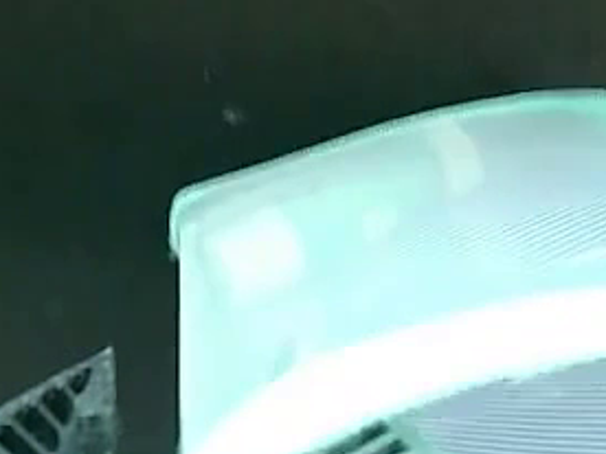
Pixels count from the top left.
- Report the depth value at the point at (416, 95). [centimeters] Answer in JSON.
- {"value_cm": 31.1}
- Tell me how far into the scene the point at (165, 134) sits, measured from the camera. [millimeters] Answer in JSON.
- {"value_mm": 305}
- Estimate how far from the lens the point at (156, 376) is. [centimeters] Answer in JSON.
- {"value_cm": 30.1}
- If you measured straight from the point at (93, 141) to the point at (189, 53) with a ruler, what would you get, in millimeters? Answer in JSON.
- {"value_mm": 41}
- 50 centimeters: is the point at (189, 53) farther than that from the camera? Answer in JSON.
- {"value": false}
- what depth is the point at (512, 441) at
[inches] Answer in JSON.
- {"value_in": 11.7}
